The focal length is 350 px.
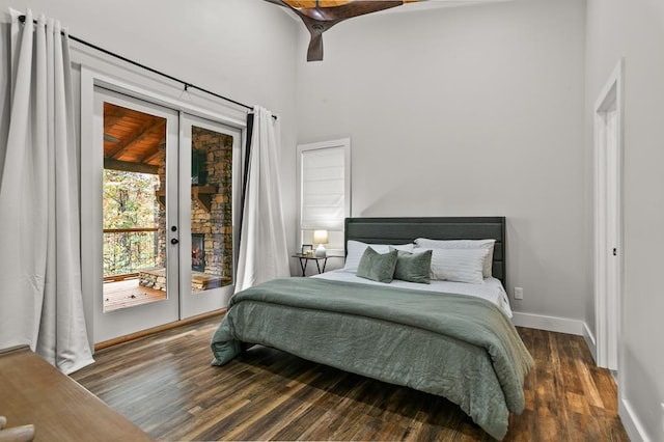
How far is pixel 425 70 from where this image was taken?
4145 mm

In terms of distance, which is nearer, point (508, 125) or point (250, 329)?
point (250, 329)

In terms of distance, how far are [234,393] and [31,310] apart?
60.5 inches

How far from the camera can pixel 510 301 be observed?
3719 mm

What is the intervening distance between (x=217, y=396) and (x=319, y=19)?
2.72 meters

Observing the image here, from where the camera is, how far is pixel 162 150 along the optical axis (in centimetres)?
361

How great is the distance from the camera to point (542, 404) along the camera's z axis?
2150mm

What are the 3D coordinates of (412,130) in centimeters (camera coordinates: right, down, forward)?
(96, -108, 421)

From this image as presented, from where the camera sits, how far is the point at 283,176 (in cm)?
494

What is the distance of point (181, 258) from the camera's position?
372 centimetres

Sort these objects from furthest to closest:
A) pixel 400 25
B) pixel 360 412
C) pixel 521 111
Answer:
pixel 400 25 → pixel 521 111 → pixel 360 412

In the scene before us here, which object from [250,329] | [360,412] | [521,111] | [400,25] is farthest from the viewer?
[400,25]

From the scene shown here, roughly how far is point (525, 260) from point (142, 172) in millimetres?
3942

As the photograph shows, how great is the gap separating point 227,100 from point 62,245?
91.0 inches

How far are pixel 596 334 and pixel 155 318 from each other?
3.91m

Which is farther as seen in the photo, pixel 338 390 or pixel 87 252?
pixel 87 252

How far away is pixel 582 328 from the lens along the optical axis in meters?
3.38

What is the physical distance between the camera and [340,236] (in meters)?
4.79

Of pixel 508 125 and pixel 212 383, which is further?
pixel 508 125

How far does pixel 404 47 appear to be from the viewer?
4281mm

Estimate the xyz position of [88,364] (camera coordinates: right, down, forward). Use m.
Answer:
(-1.86, 1.10, 2.70)

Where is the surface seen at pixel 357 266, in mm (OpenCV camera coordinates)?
(273, 485, 3799)

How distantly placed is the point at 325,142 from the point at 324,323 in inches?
119
